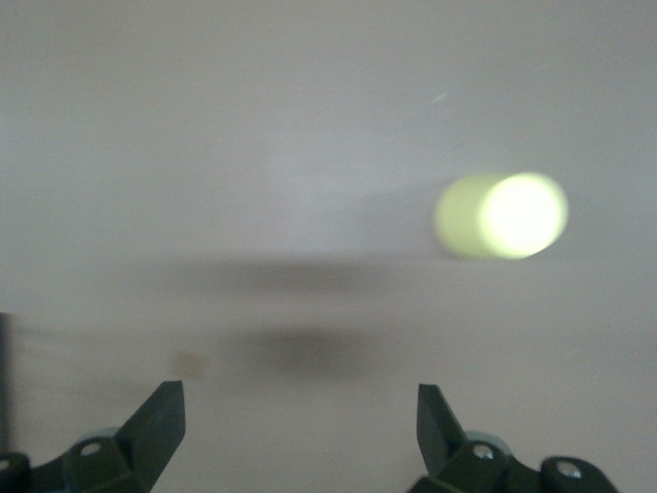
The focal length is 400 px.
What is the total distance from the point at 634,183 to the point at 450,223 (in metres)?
0.176

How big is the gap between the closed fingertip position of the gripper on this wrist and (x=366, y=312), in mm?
198

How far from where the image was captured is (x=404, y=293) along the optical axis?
0.356 meters

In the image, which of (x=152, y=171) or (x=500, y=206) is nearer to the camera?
(x=500, y=206)

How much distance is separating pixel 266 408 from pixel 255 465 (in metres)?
0.057

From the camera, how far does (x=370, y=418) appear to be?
14.35 inches

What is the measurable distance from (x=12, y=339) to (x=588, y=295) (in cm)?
52.4

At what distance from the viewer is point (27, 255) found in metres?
0.352

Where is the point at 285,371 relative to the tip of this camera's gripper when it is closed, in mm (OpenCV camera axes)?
(-30, 52, 197)

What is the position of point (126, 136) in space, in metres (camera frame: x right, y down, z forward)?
(-0.178, -0.098, 0.344)

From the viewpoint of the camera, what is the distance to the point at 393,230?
1.154ft

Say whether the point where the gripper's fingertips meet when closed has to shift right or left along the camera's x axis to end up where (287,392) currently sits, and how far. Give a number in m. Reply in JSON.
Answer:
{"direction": "left", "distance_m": 0.029}

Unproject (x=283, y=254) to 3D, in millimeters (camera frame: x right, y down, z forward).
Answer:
(-42, 5, 353)

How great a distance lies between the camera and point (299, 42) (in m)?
0.339

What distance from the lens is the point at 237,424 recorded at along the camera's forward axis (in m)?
0.364

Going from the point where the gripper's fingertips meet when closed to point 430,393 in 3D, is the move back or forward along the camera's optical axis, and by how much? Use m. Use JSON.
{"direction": "back", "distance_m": 0.028}

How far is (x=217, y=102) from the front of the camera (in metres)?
0.343

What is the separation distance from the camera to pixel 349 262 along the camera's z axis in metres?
0.354

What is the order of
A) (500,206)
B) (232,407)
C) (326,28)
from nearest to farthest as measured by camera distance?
(500,206) < (326,28) < (232,407)

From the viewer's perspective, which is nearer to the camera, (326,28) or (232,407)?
(326,28)

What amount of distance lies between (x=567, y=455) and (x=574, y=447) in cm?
1.0

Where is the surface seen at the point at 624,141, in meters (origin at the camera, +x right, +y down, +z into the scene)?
(0.259, -0.094, 0.347)

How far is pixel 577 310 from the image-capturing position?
0.358m

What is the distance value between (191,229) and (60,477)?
0.268 meters

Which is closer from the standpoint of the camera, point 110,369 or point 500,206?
point 500,206

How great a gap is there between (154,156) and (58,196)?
0.094 meters

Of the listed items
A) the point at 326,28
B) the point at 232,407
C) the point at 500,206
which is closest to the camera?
the point at 500,206
